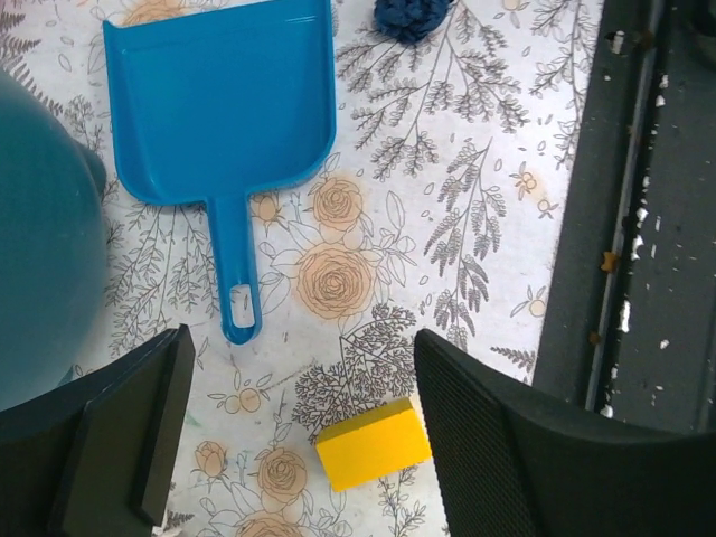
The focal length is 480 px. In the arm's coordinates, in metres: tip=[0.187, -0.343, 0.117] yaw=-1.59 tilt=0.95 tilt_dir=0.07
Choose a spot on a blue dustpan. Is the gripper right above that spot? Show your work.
Blue dustpan: pixel (220, 75)
Going straight down, the gripper lands at: (327, 324)
Offset right in the picture ≈ -0.059 m
Offset up in the picture ≈ 0.137 m
Picture right, in the arm's axes = (cos(yaw), sin(yaw)) = (cos(-1.59), sin(-1.59)) = (-0.019, -1.000)
Picture up, in the arm's axes = (-sin(yaw), cos(yaw)) = (1.000, -0.019)
Move = offset right × picture right + offset up × picture up = -0.059 × (-0.019, -1.000) + 0.137 × (1.000, -0.019) = (0.138, 0.056) m
Goal = tip + move = (0.187, -0.343) + (0.138, 0.056) = (0.325, -0.287) m
Length of the move = √(0.138² + 0.056²) = 0.149 m
Lined up (within 0.02 m)? 0.149 ≥ 0.02, so no
